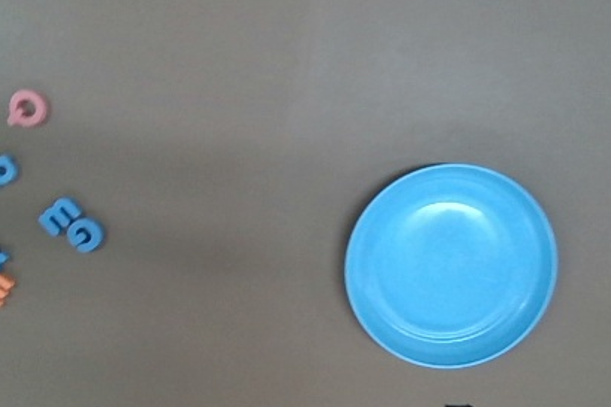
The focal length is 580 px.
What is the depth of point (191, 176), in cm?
55.1
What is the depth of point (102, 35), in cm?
53.1
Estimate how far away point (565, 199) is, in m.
0.55
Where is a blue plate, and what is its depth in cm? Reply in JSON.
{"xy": [452, 248], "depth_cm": 55.5}
